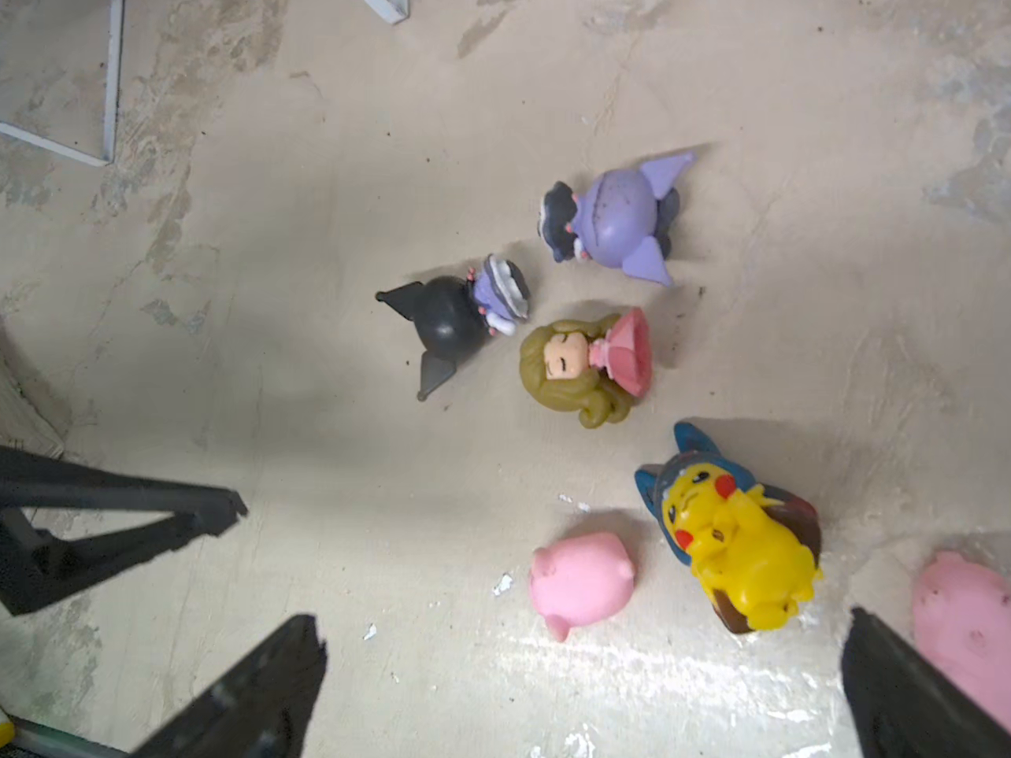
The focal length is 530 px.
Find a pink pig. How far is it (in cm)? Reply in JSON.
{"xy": [580, 579], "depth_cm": 20.2}
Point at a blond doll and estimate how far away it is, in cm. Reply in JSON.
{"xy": [583, 365], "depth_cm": 20.6}
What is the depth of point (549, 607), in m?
0.206
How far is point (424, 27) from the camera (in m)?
0.302
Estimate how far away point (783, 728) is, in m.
0.193
